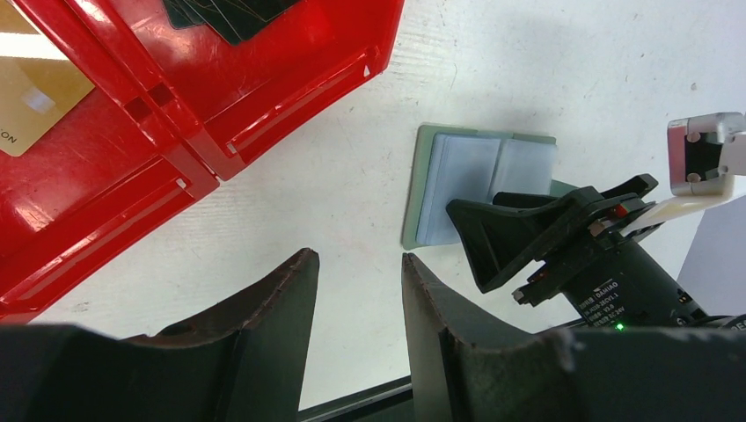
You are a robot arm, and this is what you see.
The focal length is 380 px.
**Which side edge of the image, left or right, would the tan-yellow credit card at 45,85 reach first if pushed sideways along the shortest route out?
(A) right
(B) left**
B

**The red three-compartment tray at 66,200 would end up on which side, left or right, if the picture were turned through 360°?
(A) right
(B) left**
B

